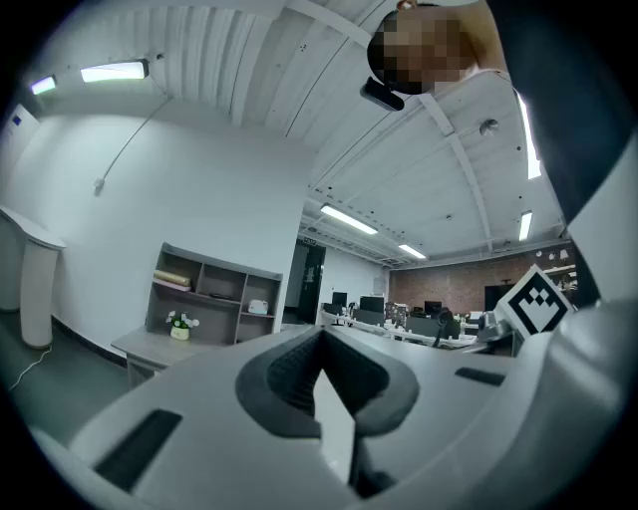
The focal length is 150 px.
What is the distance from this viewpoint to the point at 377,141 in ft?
4.340

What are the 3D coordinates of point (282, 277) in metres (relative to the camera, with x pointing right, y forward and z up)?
(-0.265, 1.078, -0.160)

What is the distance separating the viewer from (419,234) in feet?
9.893

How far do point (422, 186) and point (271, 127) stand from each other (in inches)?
81.23

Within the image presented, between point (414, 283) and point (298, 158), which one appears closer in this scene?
point (298, 158)

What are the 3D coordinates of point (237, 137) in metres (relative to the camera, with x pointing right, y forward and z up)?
(-0.764, 1.099, 1.115)

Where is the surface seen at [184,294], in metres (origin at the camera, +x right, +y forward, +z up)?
(-0.908, 0.804, -0.263)

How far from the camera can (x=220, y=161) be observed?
1009 millimetres

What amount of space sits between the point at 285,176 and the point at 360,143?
2.990 feet

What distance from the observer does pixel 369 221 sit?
9.457ft

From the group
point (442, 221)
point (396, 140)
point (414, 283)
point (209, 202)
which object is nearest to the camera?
point (209, 202)

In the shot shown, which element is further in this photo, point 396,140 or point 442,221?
point 442,221

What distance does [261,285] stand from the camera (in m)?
1.088

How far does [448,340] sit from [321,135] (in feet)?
8.891

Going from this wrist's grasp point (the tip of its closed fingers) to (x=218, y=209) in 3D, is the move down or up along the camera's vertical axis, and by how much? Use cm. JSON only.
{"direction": "up", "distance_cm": 40.0}

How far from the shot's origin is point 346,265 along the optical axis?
4325mm

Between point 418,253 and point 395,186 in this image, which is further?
point 418,253

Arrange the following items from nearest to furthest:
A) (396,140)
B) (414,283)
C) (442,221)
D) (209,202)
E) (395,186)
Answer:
1. (209,202)
2. (396,140)
3. (395,186)
4. (442,221)
5. (414,283)

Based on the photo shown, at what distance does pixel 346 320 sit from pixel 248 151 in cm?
306.3

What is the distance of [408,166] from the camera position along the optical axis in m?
1.526

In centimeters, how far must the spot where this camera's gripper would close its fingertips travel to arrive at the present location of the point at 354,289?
443.3

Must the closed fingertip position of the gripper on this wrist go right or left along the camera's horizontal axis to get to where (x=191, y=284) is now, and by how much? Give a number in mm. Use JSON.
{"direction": "left", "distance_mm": 841}

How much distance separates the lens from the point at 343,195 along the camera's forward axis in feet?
7.668

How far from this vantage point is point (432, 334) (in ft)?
4.988

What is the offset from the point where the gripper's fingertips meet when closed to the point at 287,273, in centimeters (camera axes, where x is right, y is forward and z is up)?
(-26.3, 109.7, -9.2)

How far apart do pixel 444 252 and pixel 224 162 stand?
16.658 ft

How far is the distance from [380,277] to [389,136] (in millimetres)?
4333
